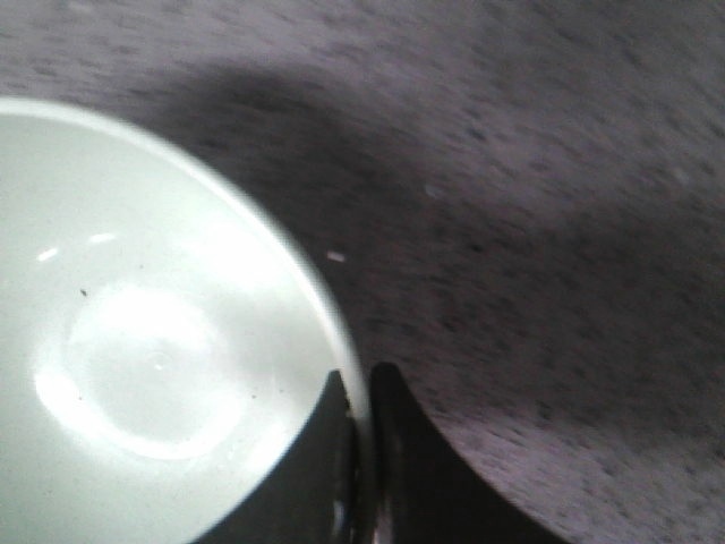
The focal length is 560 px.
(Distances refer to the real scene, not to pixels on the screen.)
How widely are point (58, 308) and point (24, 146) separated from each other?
0.151ft

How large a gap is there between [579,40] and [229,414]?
0.451 feet

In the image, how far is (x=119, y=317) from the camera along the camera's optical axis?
0.15 m

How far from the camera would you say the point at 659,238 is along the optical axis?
153 millimetres

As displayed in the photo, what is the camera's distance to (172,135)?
17.1cm

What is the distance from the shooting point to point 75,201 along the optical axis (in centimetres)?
13.4

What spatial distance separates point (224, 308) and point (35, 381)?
2.22 inches

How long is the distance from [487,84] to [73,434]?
149 mm

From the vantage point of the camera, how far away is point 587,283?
15.7 centimetres

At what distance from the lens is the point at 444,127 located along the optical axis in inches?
6.23

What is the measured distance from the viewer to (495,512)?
6.5cm

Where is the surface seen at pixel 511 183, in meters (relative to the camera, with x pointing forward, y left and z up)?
(0.157, -0.043, 0.021)

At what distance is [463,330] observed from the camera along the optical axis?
0.540 ft

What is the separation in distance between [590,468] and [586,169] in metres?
0.09

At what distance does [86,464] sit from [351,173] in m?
0.11

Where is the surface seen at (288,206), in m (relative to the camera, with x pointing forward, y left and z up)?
(0.168, 0.021, 0.016)

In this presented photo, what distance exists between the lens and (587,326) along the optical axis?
0.521 ft

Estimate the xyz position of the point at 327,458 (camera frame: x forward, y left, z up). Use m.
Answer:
(0.080, 0.004, -0.028)
